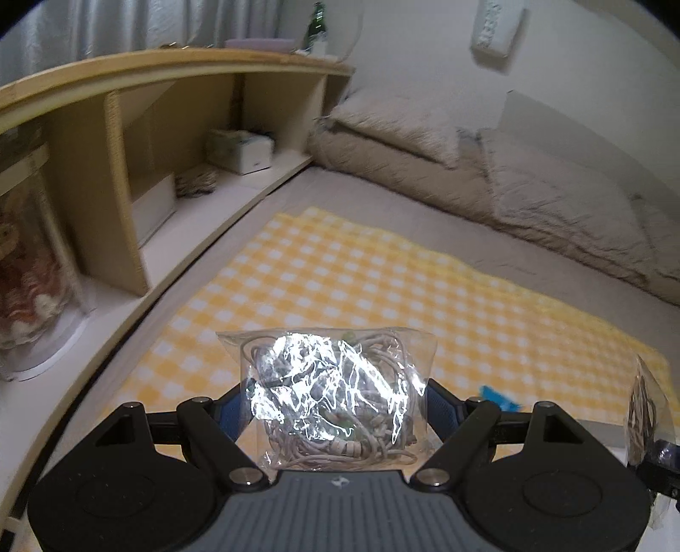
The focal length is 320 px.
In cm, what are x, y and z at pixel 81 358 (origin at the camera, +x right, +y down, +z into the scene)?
(-28.5, 5.4, 26.2)

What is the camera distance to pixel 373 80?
0.935m

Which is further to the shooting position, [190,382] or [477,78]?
[477,78]

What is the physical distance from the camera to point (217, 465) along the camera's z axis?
6.3 cm

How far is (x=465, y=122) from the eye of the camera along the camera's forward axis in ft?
3.131

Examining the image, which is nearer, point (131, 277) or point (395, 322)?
point (131, 277)

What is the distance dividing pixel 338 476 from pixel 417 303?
443 millimetres

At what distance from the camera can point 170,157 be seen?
0.561m

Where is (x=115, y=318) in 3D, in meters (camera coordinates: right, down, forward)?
(-0.267, 0.010, 0.311)

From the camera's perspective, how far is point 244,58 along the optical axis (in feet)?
1.101

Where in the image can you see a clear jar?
(30, 263)

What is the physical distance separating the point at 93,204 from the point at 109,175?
0.053 m

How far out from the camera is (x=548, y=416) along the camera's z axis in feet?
0.270

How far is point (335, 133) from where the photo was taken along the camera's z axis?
0.778 meters

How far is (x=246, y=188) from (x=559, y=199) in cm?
86.4

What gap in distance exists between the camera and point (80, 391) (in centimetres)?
25.5

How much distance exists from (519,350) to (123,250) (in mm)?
576

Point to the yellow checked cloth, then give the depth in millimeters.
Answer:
(340, 271), 498 millimeters

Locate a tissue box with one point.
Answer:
(239, 148)

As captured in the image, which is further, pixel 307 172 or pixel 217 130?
pixel 307 172

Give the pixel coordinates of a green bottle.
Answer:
(316,30)
